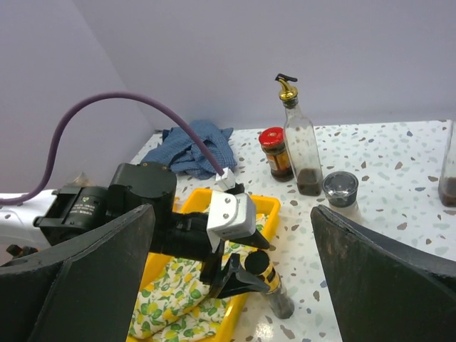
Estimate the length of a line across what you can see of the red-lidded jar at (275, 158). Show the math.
Real size ≈ 14.3 cm
Endpoints: (269, 128), (281, 181)
Apparent size = √((281 − 269)² + (181 − 128)²) = 54 px
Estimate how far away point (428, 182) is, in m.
0.587
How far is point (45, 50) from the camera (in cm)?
84.7
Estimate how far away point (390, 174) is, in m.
0.634
